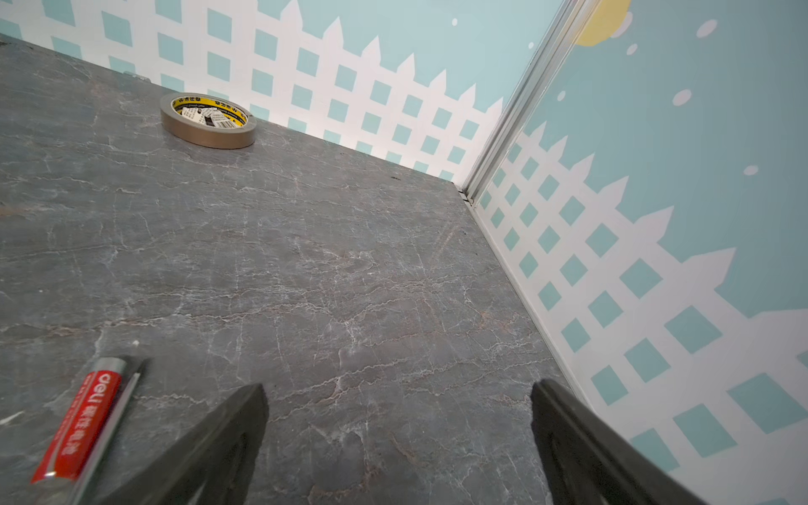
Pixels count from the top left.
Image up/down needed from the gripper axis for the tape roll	up
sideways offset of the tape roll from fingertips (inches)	left by 9.1
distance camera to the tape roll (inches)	13.0
